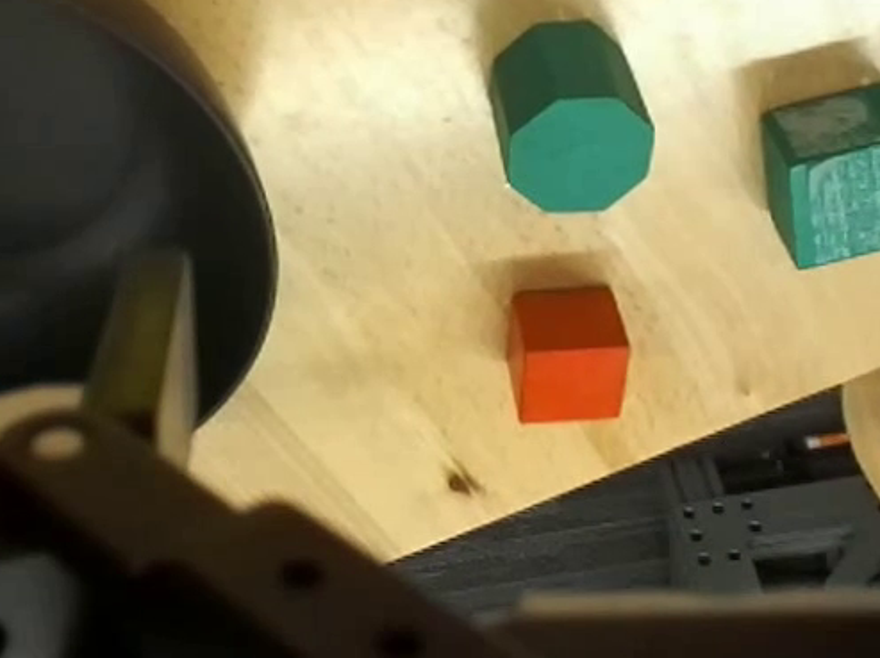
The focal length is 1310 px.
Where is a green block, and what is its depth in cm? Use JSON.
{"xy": [845, 145], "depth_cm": 37.6}
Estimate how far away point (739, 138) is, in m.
0.39
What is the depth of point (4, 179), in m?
0.37
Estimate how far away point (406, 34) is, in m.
0.36
